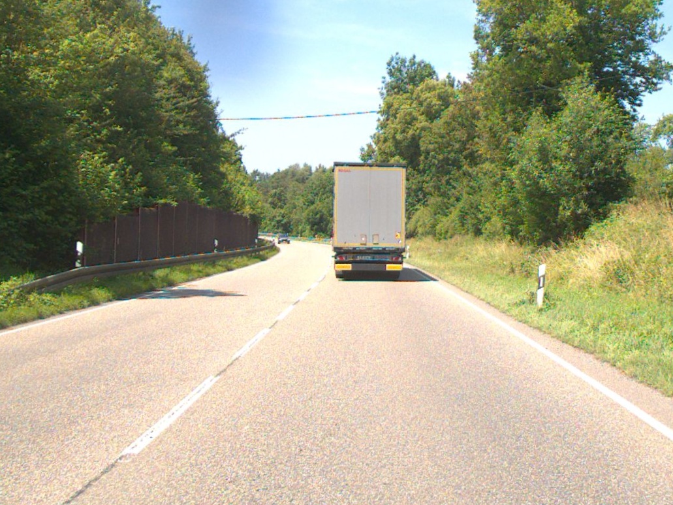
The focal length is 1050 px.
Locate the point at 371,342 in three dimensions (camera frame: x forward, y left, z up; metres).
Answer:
(15.10, -0.50, -1.23)

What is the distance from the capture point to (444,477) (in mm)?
6834

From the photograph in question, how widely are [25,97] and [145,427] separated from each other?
23044 millimetres

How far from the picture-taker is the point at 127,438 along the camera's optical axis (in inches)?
318

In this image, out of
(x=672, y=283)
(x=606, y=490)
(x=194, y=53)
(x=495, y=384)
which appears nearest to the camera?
(x=606, y=490)

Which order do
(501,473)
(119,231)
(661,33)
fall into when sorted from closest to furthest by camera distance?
(501,473)
(119,231)
(661,33)

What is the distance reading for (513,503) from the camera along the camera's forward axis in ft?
20.1

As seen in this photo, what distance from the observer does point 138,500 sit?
6.25m

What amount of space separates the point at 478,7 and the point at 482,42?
167 centimetres

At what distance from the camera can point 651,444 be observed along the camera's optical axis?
7756mm

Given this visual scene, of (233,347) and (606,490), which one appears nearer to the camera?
(606,490)

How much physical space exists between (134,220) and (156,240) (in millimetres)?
4510

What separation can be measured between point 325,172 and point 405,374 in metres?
24.4

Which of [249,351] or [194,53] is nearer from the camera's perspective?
[249,351]

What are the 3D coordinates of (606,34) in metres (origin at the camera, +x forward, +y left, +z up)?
(49.53, -12.92, 9.93)

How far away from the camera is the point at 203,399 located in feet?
32.8

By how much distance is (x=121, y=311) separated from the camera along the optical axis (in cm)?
2178

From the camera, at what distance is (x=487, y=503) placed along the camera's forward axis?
5961 mm

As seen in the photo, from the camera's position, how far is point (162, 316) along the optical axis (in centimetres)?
2035

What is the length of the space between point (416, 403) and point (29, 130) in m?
24.0

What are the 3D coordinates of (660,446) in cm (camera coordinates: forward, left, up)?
(766, -239, -136)

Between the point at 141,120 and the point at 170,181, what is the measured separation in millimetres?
7890

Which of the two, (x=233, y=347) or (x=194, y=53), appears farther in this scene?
(x=194, y=53)
